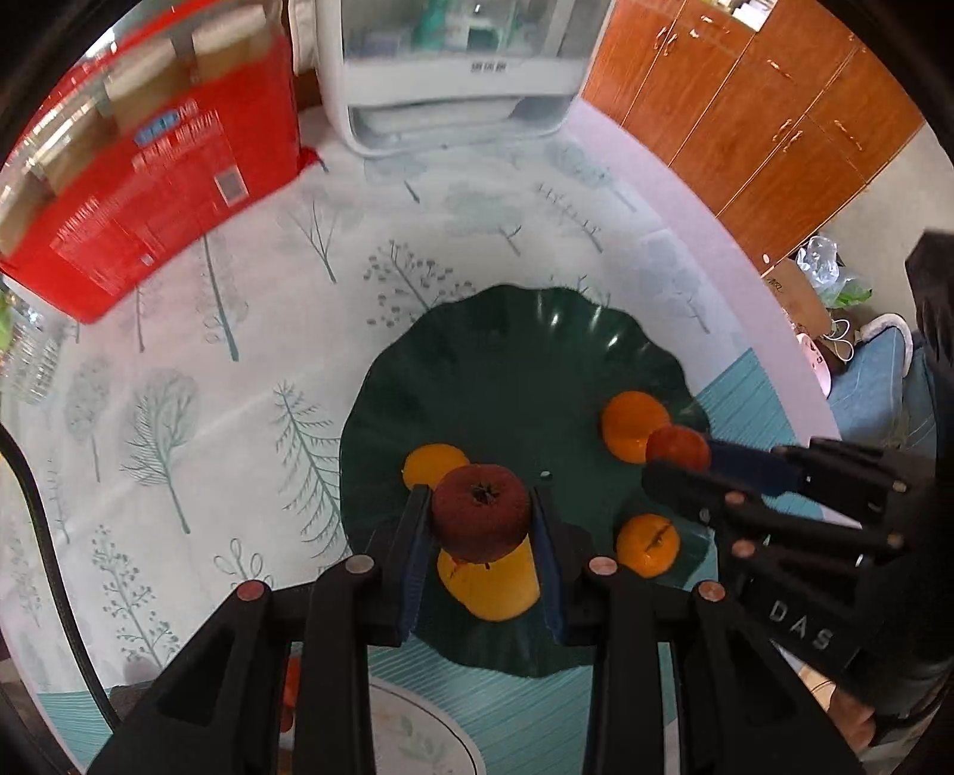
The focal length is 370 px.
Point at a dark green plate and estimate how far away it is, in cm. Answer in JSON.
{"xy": [508, 375], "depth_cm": 23.0}
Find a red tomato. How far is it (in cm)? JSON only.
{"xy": [677, 445], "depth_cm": 13.8}
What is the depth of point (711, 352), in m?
0.27
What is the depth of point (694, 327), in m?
0.28
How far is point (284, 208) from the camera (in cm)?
25.7
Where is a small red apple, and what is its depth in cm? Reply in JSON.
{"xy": [478, 504], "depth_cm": 10.4}
